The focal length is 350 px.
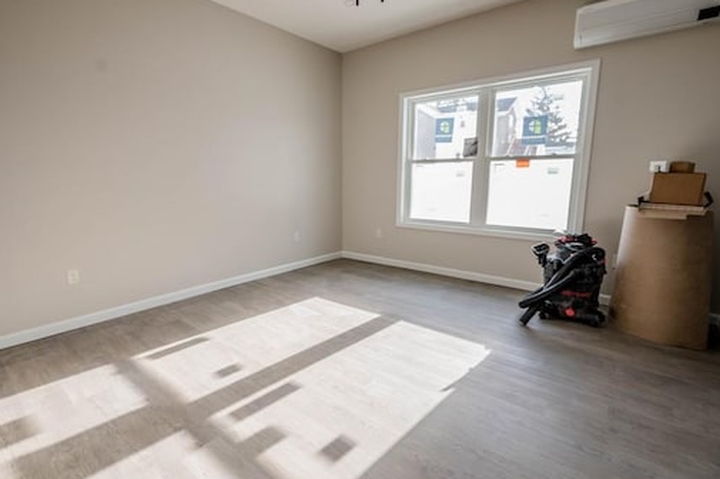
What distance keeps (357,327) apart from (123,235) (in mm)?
2160

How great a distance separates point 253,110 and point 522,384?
354 cm

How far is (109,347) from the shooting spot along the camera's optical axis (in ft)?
7.85

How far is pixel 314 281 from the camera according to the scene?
13.5ft

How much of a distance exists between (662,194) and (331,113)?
3.64 meters

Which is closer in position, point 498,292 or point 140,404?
point 140,404

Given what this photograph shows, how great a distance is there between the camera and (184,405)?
184cm

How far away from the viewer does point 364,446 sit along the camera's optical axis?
1.65 m

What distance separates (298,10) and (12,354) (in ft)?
12.8

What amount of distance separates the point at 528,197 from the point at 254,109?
313 centimetres

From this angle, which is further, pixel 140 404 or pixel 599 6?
pixel 599 6

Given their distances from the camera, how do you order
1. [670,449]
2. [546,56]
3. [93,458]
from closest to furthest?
1. [93,458]
2. [670,449]
3. [546,56]

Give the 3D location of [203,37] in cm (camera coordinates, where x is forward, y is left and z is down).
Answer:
(325, 155, -197)

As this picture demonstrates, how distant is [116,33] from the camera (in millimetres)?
2640

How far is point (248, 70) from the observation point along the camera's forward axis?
3727mm

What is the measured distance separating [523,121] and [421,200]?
4.67 ft

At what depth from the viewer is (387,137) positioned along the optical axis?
4.75 m

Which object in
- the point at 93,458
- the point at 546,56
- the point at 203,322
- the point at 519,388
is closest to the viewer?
the point at 93,458

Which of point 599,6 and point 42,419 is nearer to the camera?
point 42,419

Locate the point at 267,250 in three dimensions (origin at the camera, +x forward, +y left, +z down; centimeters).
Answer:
(424, 116, 13)

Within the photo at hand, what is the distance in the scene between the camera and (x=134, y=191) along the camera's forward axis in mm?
2901

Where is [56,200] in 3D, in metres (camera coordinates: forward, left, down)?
(2.44, 2.32, -0.30)

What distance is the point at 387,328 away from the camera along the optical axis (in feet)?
9.52
